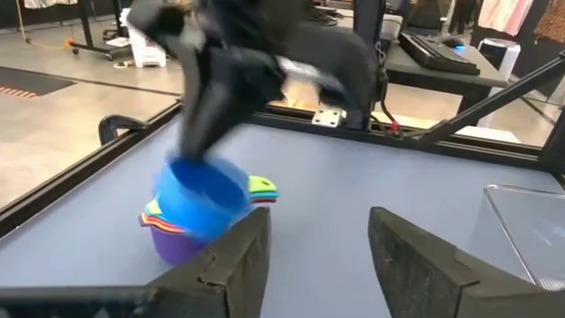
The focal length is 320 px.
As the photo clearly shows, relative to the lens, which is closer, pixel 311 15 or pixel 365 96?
pixel 365 96

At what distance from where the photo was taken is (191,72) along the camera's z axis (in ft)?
0.701

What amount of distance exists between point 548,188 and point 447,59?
51.5 cm

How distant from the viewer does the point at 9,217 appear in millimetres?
363

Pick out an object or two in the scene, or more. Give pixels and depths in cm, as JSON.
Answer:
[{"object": "basket", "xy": [559, 230], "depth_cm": 37.9}]

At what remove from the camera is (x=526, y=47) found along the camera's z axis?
3658 mm

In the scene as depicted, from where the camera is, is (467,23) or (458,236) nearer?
(458,236)

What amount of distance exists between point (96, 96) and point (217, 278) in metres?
3.385

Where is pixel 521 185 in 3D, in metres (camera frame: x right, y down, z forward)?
(0.402, 0.044, 0.527)

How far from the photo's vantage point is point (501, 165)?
0.581 m

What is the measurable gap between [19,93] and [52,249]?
131.62 inches

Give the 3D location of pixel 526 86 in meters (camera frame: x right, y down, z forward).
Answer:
(0.407, -0.121, 0.524)

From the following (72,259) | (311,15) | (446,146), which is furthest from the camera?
(446,146)

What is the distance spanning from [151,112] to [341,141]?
97.28 inches

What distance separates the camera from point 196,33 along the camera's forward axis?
21.1 cm

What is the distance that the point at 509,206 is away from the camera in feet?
1.117

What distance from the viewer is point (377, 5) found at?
49.4 cm

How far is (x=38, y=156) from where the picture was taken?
6.715 ft
